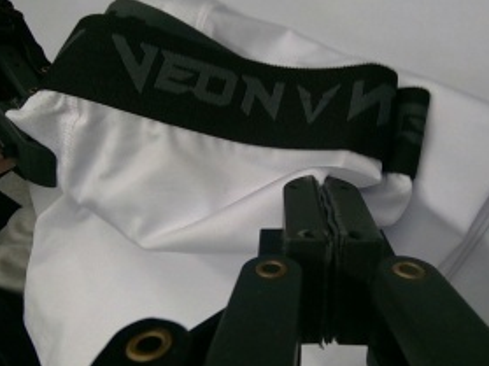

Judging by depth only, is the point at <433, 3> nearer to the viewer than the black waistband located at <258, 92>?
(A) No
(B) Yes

(A)

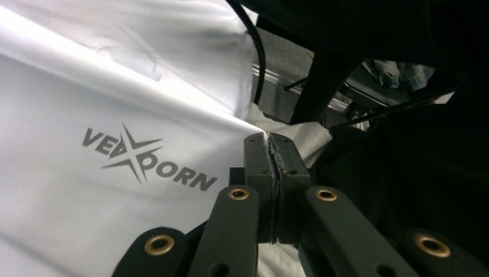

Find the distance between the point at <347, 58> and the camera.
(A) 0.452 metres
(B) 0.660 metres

(A)

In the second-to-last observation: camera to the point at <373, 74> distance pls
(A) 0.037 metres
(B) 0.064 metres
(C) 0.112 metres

(C)

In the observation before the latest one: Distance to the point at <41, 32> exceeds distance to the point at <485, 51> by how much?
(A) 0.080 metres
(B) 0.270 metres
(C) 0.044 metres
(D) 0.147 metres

(B)

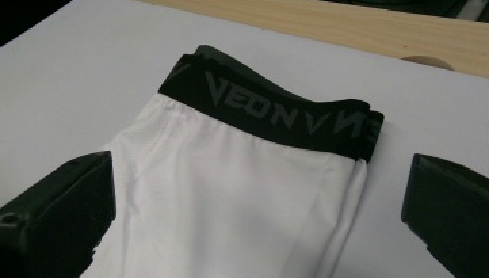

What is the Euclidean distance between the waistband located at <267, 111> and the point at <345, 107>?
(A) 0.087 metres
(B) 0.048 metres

(B)

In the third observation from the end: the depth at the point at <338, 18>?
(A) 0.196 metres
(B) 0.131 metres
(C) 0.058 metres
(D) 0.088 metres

(A)

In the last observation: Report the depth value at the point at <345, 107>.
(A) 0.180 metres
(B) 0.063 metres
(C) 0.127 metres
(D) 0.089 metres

(A)

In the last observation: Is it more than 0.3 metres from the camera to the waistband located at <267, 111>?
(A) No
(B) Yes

(A)

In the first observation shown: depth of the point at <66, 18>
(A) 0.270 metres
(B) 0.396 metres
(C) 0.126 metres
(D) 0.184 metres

(B)

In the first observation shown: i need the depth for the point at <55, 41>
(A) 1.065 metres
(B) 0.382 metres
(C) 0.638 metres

(B)

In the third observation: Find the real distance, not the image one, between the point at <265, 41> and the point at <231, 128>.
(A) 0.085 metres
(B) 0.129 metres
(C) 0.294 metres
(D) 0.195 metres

(B)

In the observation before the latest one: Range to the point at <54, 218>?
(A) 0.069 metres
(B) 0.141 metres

(B)

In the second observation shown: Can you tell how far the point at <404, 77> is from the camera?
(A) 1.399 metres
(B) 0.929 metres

(B)

